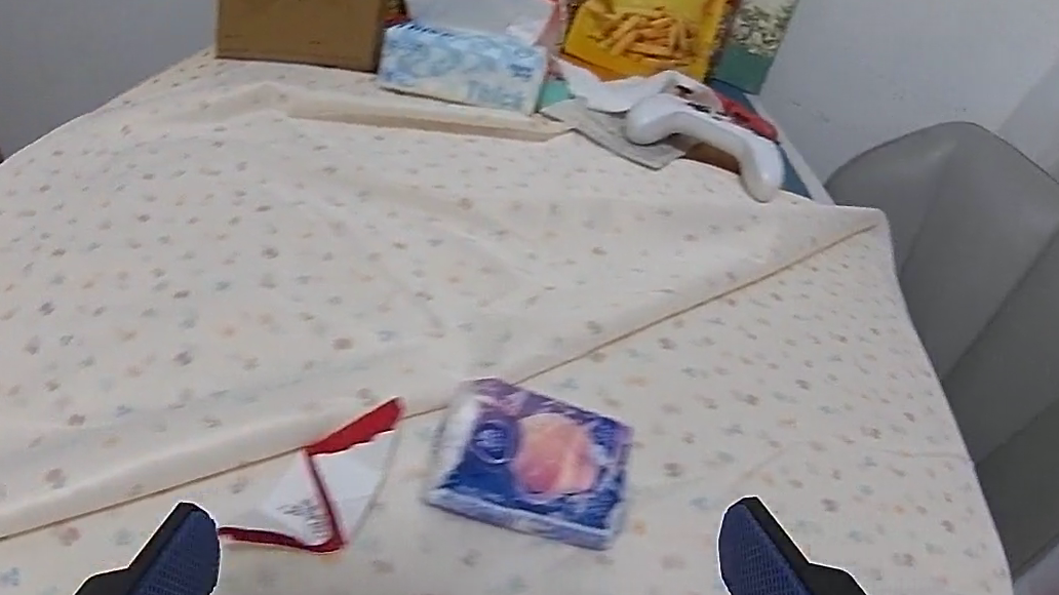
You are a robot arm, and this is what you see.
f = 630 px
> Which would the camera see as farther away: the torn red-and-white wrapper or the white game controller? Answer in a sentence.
Comparing the torn red-and-white wrapper with the white game controller, the object at greater depth is the white game controller.
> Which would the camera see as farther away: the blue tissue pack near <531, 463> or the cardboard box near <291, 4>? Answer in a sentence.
Comparing the blue tissue pack near <531, 463> with the cardboard box near <291, 4>, the object at greater depth is the cardboard box.
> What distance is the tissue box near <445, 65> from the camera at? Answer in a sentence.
The estimated depth of the tissue box near <445, 65> from the camera is 500 mm.
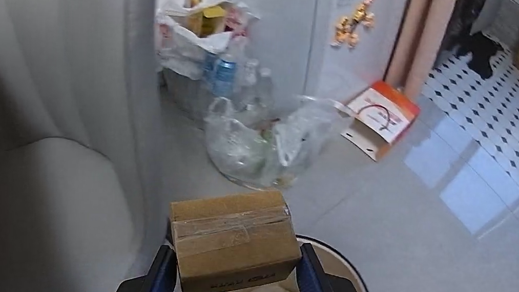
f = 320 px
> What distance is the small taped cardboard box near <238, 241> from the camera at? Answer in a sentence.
The estimated depth of the small taped cardboard box near <238, 241> from the camera is 113 mm.
